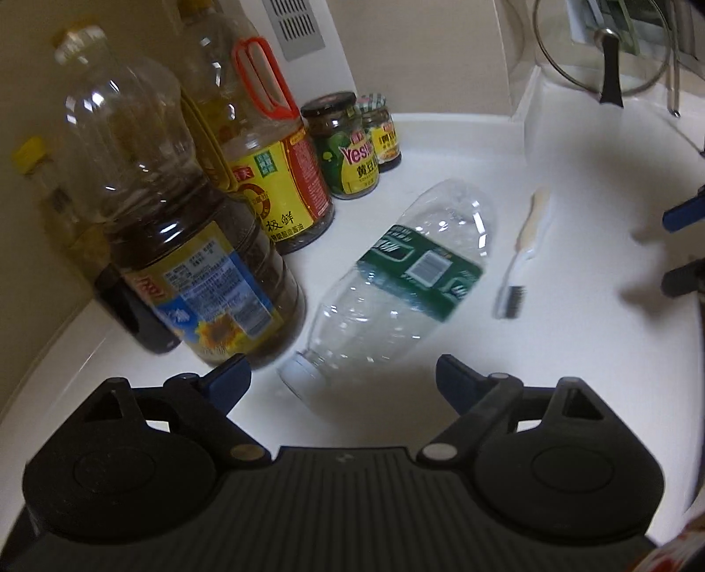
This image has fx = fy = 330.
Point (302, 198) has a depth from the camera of 32 centimetres.
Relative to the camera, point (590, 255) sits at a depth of 23 centimetres.
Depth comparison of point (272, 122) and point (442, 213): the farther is point (442, 213).
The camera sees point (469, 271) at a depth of 25 centimetres.
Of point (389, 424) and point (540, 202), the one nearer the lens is point (389, 424).
